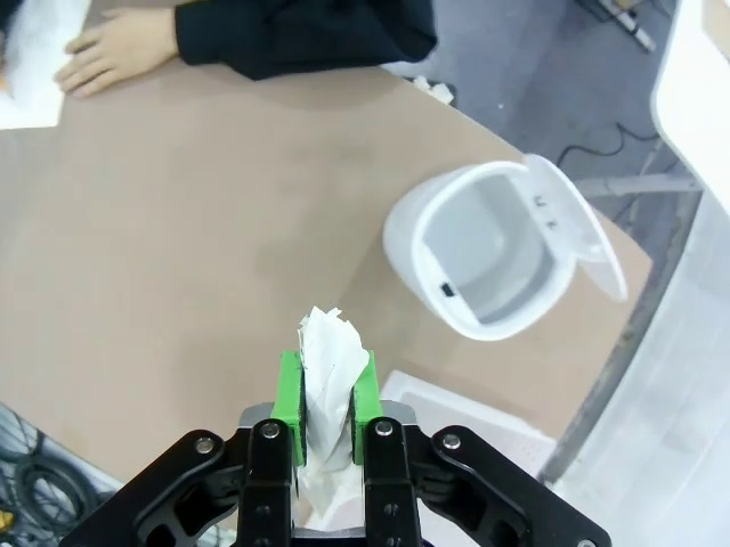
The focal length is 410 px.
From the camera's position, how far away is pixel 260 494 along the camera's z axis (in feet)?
0.267

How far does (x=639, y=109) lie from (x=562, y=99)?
412mm

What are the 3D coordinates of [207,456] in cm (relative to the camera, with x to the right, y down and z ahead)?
(-3.9, 4.2, 9.1)

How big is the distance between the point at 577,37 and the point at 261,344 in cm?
162.6

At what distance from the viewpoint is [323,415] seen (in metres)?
0.129

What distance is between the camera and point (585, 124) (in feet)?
4.366

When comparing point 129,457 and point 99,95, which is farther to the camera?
point 129,457

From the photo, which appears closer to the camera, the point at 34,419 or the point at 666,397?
the point at 34,419

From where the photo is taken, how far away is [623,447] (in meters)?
1.275

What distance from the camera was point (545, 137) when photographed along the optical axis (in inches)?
51.88

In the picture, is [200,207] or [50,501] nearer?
[200,207]

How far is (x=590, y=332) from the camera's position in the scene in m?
0.487

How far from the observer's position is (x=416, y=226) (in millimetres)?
301

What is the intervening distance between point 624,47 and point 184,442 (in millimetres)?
1944

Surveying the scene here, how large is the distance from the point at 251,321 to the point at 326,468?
32.2 centimetres

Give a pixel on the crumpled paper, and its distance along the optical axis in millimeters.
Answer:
[332, 359], 134 millimeters

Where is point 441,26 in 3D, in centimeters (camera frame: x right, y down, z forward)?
(26.1, -87.8, 121.7)

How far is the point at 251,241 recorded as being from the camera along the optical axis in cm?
41.6
